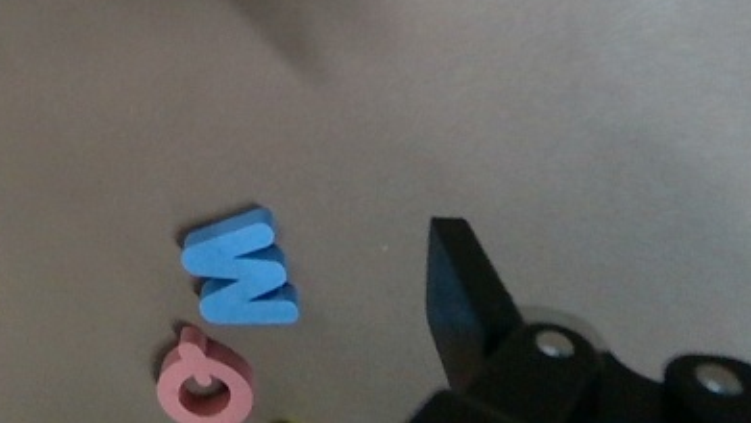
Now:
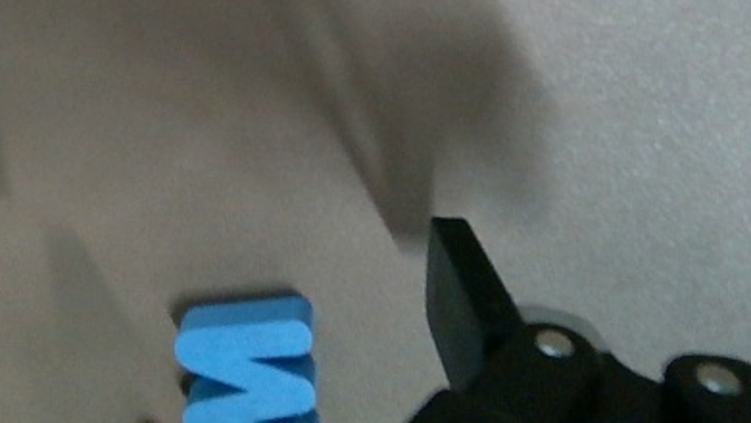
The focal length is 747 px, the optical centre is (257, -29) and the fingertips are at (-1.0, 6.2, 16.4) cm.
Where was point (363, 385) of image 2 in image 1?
[322, 259]
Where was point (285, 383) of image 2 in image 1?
[264, 268]
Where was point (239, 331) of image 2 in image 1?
[224, 239]
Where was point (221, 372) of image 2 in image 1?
[217, 271]
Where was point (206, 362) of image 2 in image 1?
[206, 267]
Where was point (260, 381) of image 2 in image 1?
[247, 271]
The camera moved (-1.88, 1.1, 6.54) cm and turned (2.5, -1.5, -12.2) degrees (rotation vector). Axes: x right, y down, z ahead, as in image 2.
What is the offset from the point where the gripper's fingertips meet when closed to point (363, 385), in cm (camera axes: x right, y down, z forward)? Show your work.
Same point in image 1: (322, 259)
Lens distortion: small
With the camera's turn undone = (322, 259) rotated by (-2.5, 1.5, 12.2) degrees = (276, 307)
Shift in x = 276 - 363 = -87 px
Pixels from centre = 276 - 257 = 19 px
Depth = (focal length × move right - pixels from centre × move ahead) / shift = (747 × (-1.88) - 19 × 6.54) / (-87) = (-1404.36 - 124.26) / (-87) = -1528.62 / (-87) = 17.6 cm
Right of the camera = (x - centre x) × depth / focal length = (363 - 257) × 17.6 / 747 = 2.5 cm
Down from the camera = (y - centre y) × depth / focal length = (385 - (-29)) × 17.6 / 747 = 9.8 cm
Offset = (right, down, depth) - fingertips = (2.5, 9.8, 17.6) - (-1.0, 6.2, 16.4) = (3.5, 3.6, 1.2) cm
Would closing now pinch that exact spot? no
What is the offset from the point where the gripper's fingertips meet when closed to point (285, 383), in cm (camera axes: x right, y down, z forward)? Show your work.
Same point in image 1: (264, 268)
Lens distortion: small
With the camera's turn undone = (264, 268) rotated by (-2.5, 1.5, 12.2) degrees = (216, 303)
Shift in y = 303 - 383 = -80 px
Pixels from centre = 303 - (-29) = 332 px
Depth = (focal length × move down - pixels from centre × move ahead) / shift = (747 × 1.1 - 332 × 6.54) / (-80) = (821.7 - 2171.28) / (-80) = -1349.58 / (-80) = 16.9 cm
Right of the camera = (x - centre x) × depth / focal length = (285 - 257) × 16.9 / 747 = 0.6 cm
Down from the camera = (y - centre y) × depth / focal length = (383 - (-29)) × 16.9 / 747 = 9.3 cm
Offset = (right, down, depth) - fingertips = (0.6, 9.3, 16.9) - (-1.0, 6.2, 16.4) = (1.6, 3.1, 0.5) cm
Would closing now pinch that exact spot? no
